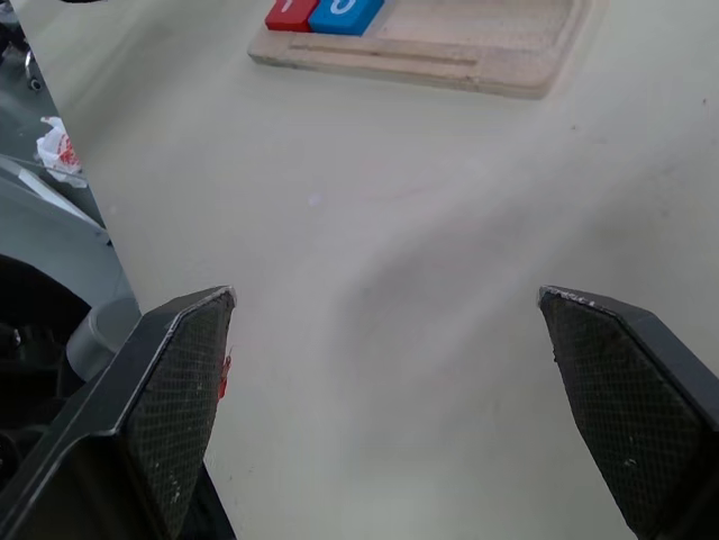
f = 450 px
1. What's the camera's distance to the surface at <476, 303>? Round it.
~0.14 m
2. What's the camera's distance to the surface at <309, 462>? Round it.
~0.15 m
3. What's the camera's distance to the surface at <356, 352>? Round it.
~0.15 m
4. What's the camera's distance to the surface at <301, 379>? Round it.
~0.16 m
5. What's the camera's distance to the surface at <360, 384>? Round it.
~0.15 m
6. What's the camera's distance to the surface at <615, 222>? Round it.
~0.13 m
